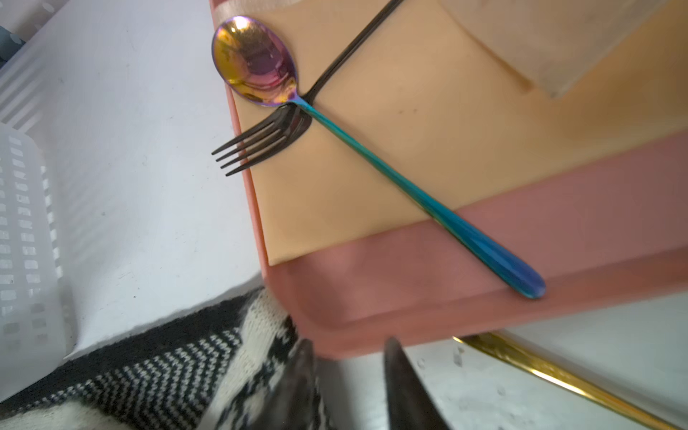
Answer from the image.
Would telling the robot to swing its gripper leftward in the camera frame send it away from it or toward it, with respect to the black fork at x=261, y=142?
toward it
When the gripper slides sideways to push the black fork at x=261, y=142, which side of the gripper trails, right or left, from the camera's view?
right
